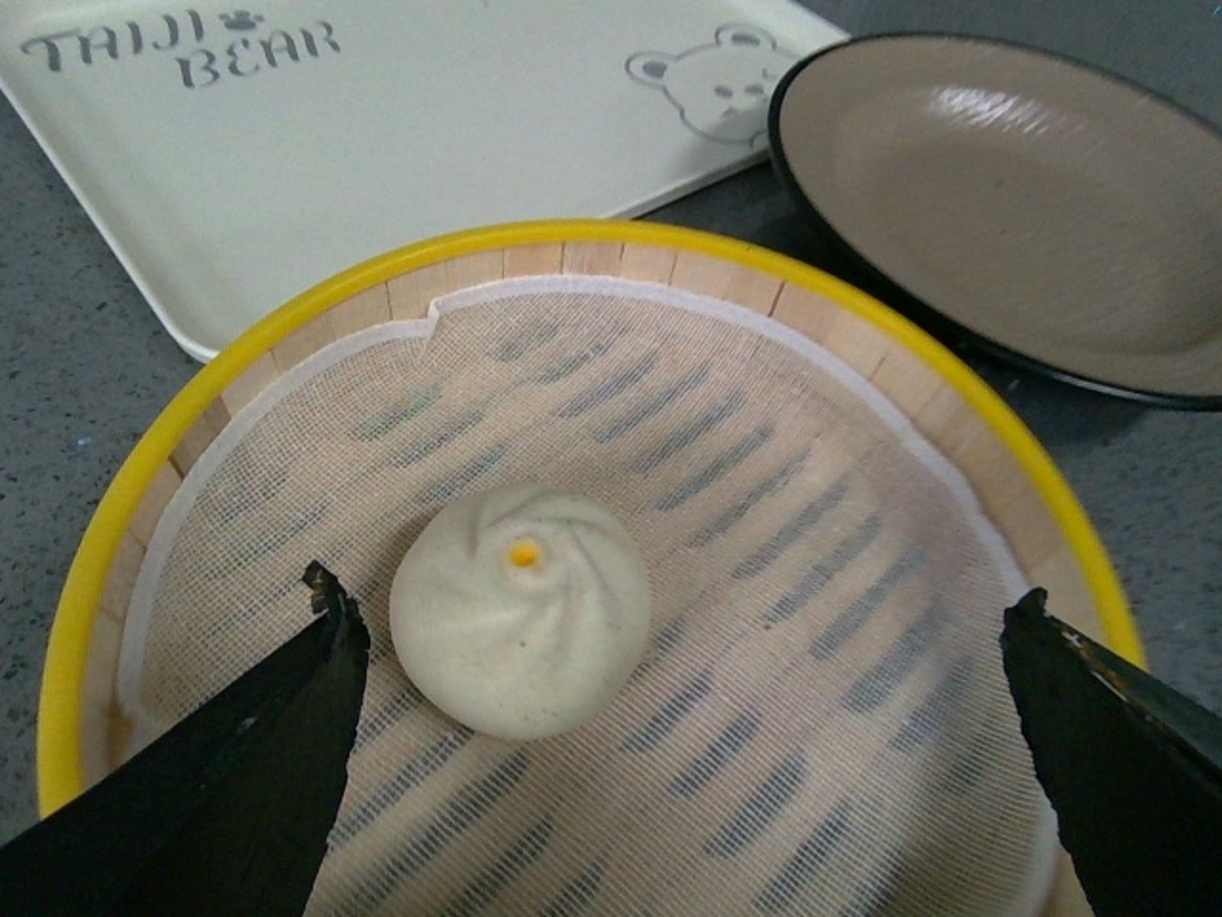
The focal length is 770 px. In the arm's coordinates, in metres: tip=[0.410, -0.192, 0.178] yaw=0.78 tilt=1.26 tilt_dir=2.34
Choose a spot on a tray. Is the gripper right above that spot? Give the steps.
Tray: pixel (384, 144)
Going straight down, the gripper lands at: (631, 820)
Gap right in the image ≈ -0.107 m
Gap up in the image ≈ 0.277 m
Image right, in the arm's axes = (cos(yaw), sin(yaw)) = (cos(0.78), sin(0.78)) = (0.711, 0.703)
Image up, in the arm's axes = (-sin(yaw), cos(yaw)) = (-0.703, 0.711)
Move = gap right × image right + gap up × image up = -0.107 × (0.711, 0.703) + 0.277 × (-0.703, 0.711) = (-0.271, 0.122) m
Target = tip + move = (0.410, -0.192) + (-0.271, 0.122) = (0.139, -0.070) m
Distance to move = √((-0.271)² + 0.122²) = 0.297 m
Lined up (within 0.02 m)? 0.297 ≥ 0.02, so no
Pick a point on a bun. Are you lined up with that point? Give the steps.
Bun: pixel (520, 612)
Going straight down, the gripper lands at: (631, 820)
Gap right in the image ≈ -0.024 m
Gap up in the image ≈ 0.028 m
Image right, in the arm's axes = (cos(yaw), sin(yaw)) = (cos(0.78), sin(0.78)) = (0.711, 0.703)
Image up, in the arm's axes = (-sin(yaw), cos(yaw)) = (-0.703, 0.711)
Move = gap right × image right + gap up × image up = -0.024 × (0.711, 0.703) + 0.028 × (-0.703, 0.711) = (-0.037, 0.003) m
Target = tip + move = (0.410, -0.192) + (-0.037, 0.003) = (0.373, -0.189) m
Distance to move = √((-0.037)² + 0.003²) = 0.037 m
Lined up (within 0.02 m)? 0.037 ≥ 0.02, so no
